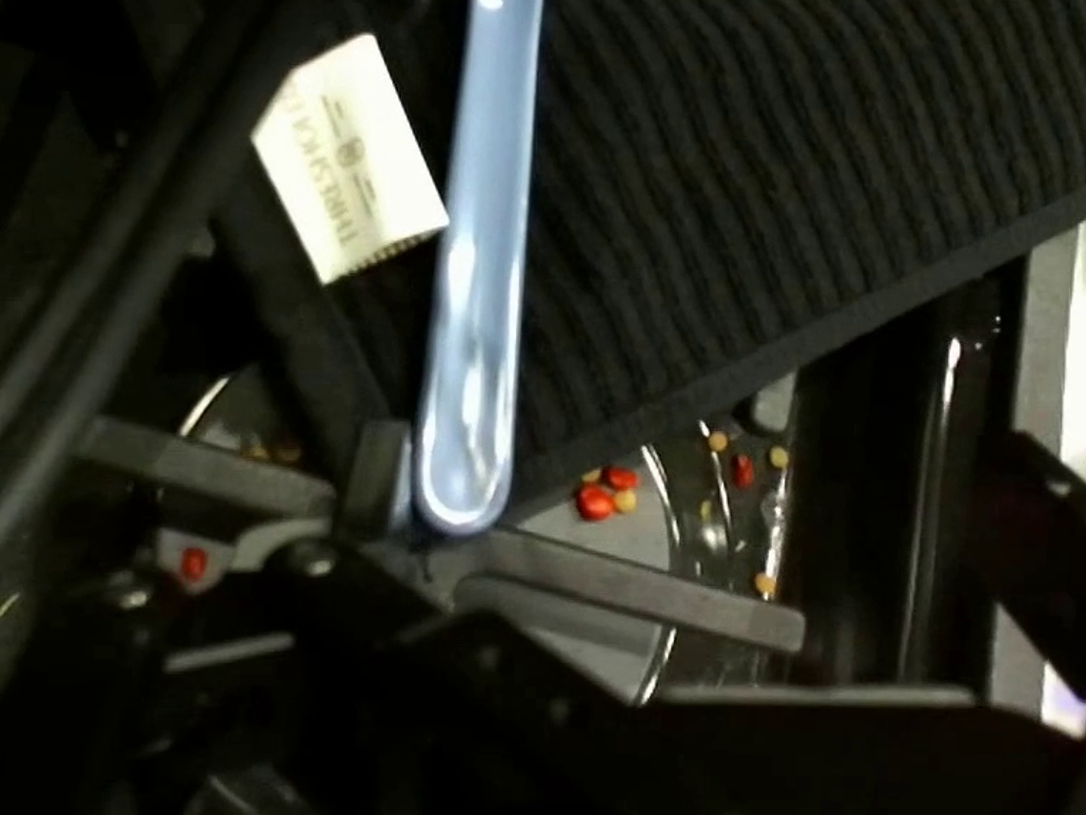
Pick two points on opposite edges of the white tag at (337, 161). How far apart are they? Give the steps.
Physical size ≈ 2.8 cm
Opposite edges: (276, 188), (411, 130)
Size in the image = √((411 − 276)² + (188 − 130)²) = 147 px
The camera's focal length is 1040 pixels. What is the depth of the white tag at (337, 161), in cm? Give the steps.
Depth = focal length × physical size ÷ size in the image = 1040 × 2.8 ÷ 147 = 19.8 cm
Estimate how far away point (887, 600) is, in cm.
24.9
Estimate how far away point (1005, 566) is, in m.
0.150
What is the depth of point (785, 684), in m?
0.267
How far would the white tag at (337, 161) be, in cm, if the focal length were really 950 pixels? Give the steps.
Depth = focal length × physical size ÷ size in the image = 950 × 2.8 ÷ 147 = 18.1 cm
